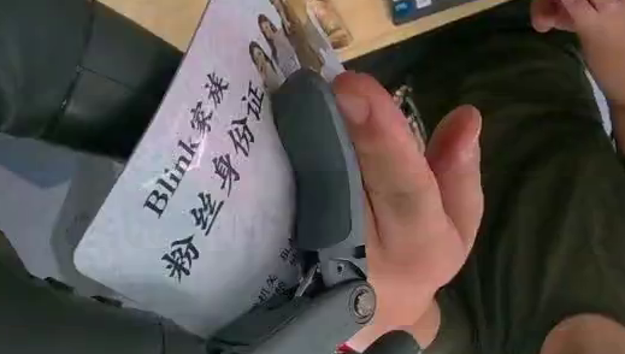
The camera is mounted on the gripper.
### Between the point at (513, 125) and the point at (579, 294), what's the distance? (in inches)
9 inches

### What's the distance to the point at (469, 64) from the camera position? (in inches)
30 inches

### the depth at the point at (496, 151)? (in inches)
27 inches

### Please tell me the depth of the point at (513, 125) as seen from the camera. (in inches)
28 inches

